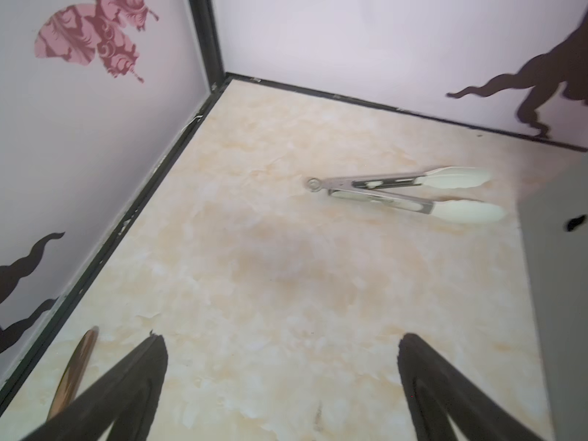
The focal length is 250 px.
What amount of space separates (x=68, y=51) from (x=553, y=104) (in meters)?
0.712

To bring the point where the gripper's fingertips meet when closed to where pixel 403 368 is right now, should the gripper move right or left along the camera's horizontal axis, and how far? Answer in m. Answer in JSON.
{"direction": "right", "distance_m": 0.047}

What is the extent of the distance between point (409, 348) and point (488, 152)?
0.456 m

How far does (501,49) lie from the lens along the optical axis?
1.296 feet

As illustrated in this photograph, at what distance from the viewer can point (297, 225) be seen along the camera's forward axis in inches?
13.27

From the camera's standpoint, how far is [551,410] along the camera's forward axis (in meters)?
0.258

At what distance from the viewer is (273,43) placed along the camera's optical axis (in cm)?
45.6

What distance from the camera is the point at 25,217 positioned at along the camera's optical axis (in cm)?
25.9

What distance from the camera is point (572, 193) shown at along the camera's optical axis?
0.971ft

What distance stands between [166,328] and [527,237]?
1.496ft

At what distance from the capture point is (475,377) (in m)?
0.266

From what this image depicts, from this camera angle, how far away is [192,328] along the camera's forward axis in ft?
0.883

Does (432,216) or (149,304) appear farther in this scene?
(432,216)

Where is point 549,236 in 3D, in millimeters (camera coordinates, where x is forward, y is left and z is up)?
(309, -297, -17)

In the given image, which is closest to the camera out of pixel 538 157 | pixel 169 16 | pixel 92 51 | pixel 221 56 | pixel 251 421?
pixel 251 421

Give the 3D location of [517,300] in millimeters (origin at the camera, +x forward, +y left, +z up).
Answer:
(307, -257, -86)

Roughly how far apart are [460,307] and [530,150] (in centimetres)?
31.4

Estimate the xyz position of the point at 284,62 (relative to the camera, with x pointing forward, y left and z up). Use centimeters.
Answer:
(47.9, 1.9, 29.5)

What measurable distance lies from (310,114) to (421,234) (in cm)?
26.6

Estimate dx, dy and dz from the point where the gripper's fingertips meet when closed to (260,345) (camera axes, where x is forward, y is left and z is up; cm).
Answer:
(17.1, 3.0, -7.7)

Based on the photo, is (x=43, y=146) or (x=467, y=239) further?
(x=467, y=239)

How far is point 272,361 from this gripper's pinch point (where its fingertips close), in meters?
0.188

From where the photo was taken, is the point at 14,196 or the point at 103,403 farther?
the point at 14,196

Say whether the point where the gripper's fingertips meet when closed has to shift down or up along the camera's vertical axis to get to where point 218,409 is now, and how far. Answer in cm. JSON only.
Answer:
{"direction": "down", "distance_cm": 12.1}

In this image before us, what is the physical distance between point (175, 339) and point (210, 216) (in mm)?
146

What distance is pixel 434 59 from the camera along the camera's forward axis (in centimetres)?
42.3

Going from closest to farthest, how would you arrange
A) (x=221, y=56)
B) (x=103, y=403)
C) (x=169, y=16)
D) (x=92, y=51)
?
1. (x=103, y=403)
2. (x=92, y=51)
3. (x=169, y=16)
4. (x=221, y=56)
